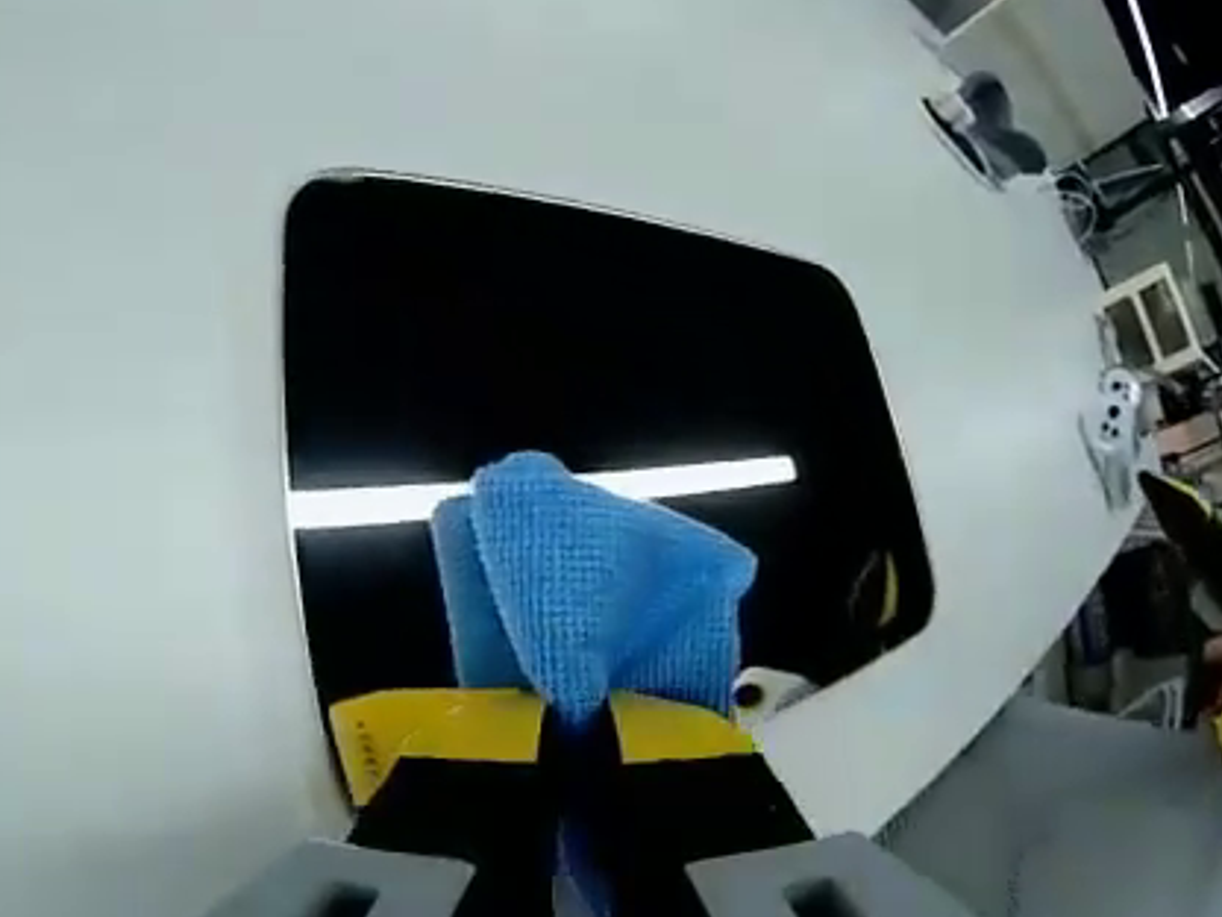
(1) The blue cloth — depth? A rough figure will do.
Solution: 5 inches
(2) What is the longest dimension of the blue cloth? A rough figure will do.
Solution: 3 inches
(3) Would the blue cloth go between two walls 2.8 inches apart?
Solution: yep
